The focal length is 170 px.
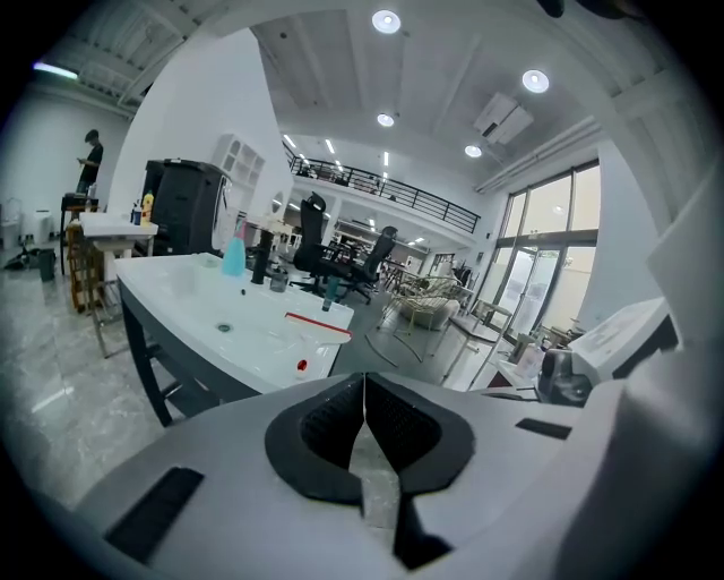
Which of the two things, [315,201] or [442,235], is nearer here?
[315,201]

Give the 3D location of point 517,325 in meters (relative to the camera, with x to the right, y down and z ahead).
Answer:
(3.580, 0.824, 3.139)

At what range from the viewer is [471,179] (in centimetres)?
494.3

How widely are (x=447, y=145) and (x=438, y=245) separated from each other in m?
3.54

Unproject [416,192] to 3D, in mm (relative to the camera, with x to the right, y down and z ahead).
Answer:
(1913, -3510, 5478)

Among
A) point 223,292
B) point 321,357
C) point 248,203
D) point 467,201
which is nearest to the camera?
point 321,357

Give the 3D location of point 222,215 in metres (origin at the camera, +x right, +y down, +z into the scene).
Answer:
(-1.493, -0.790, 1.428)

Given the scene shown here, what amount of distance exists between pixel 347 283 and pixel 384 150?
5.42 meters

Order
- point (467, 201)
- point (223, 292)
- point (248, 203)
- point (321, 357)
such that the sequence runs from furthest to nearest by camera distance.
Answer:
point (467, 201), point (248, 203), point (223, 292), point (321, 357)

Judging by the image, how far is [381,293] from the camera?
3485 millimetres

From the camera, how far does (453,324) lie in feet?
4.69

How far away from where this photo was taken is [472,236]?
5.48 m

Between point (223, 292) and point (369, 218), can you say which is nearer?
point (223, 292)

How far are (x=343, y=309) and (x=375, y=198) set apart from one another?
599.2cm

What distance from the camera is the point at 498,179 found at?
4148mm

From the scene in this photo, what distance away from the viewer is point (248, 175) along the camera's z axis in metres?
2.47

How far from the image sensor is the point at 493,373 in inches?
63.93

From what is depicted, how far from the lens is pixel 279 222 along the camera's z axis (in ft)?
12.41

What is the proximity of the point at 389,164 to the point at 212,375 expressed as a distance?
708.2 centimetres

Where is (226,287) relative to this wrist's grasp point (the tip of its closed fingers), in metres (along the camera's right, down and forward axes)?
(-0.458, -0.064, 0.368)

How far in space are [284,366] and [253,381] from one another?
49 mm

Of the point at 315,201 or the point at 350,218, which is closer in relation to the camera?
the point at 315,201

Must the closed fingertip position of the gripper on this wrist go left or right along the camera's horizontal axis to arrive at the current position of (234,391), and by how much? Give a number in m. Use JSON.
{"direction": "left", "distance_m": 0.212}

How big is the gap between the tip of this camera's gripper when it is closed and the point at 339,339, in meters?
0.27

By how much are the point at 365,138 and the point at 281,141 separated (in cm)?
336.1

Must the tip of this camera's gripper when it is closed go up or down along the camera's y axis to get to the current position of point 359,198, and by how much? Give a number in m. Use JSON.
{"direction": "up", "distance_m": 3.289}

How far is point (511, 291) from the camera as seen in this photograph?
3.64m
